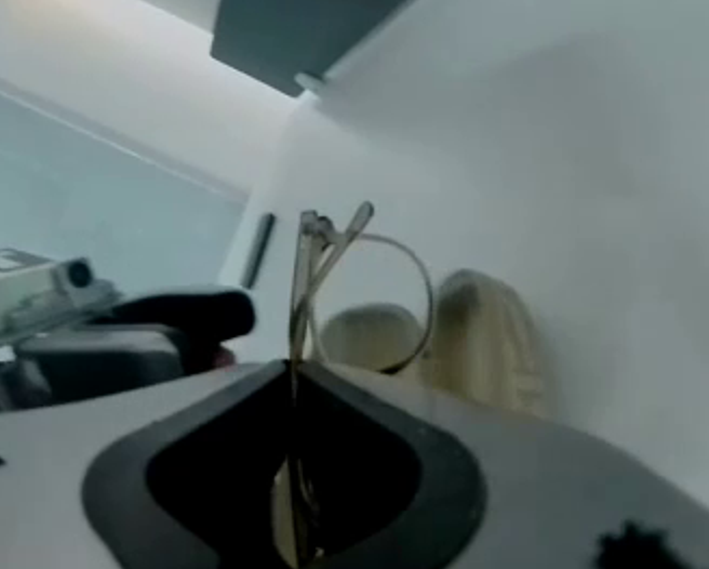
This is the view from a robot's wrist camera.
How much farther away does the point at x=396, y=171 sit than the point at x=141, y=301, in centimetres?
12.7 centimeters
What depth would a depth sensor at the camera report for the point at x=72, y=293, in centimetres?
15.4 centimeters
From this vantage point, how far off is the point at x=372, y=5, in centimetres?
34.8 centimeters
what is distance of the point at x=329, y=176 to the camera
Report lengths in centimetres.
43.7 centimeters
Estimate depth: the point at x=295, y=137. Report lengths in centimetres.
65.8 centimeters
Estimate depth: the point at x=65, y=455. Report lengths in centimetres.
4.7 centimeters
